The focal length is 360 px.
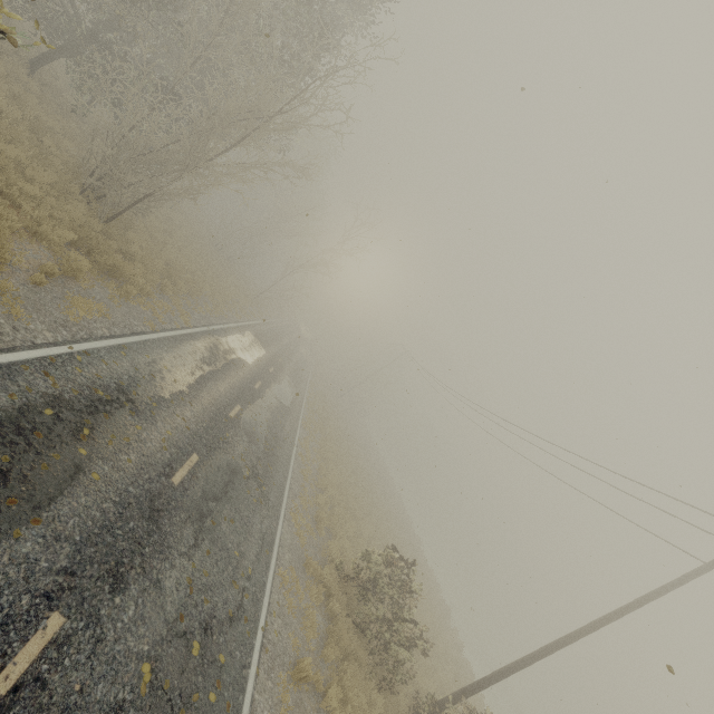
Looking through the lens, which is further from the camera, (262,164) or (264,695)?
(262,164)

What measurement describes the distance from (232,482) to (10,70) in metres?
18.9

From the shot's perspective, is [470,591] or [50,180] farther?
[470,591]

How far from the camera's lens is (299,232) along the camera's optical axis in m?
34.9

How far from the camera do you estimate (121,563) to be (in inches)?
220

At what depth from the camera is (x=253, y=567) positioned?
28.9ft

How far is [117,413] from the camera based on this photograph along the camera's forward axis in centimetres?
767

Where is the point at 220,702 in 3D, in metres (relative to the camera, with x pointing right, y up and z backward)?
(-2.22, -5.61, -5.80)

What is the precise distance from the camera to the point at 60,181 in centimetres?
1216

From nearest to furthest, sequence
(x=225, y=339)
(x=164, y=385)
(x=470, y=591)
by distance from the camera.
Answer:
(x=164, y=385) < (x=225, y=339) < (x=470, y=591)

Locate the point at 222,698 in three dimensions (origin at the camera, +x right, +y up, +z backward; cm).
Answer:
(-221, -562, -587)

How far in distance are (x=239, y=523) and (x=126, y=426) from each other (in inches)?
149

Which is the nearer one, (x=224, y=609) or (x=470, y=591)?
(x=224, y=609)

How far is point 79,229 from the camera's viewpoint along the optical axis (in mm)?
11500

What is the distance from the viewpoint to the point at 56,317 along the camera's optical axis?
8156mm

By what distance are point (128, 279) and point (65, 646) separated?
11422 millimetres

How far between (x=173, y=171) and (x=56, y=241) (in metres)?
5.62

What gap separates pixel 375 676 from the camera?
10.9m

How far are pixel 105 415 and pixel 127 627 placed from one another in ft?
12.8

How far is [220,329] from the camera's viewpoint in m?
18.8

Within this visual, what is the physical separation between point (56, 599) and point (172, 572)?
210cm

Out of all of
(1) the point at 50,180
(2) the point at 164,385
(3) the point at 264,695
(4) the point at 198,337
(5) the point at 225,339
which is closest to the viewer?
(3) the point at 264,695
